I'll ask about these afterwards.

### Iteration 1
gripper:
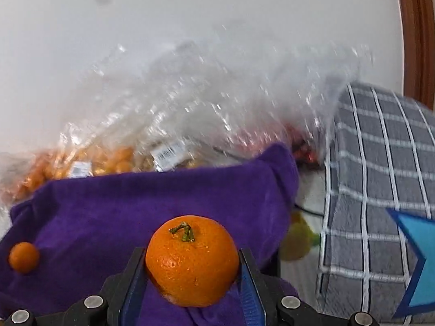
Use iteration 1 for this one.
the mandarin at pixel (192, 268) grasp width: 4.0 cm

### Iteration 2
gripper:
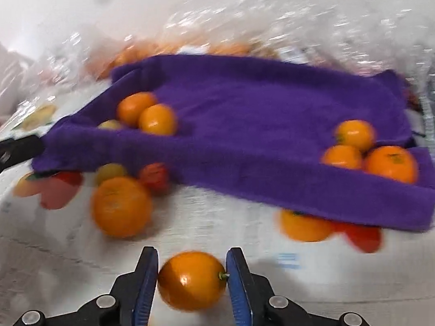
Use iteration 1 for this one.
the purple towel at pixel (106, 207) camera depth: 32.5 cm
